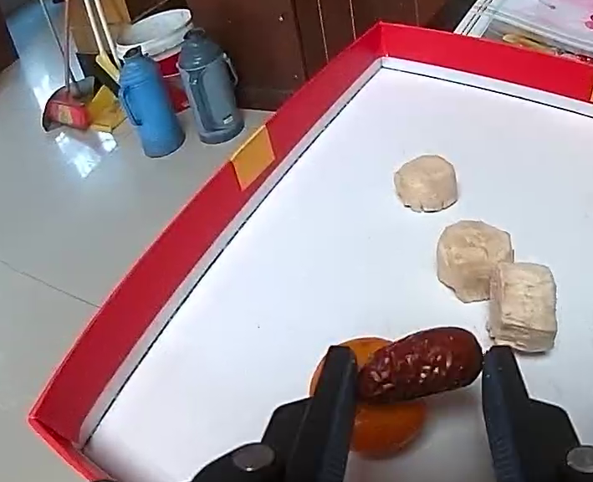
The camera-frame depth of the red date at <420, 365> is 0.114 meters.
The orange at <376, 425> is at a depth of 0.123 meters.
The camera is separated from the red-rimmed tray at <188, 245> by 0.190 meters.
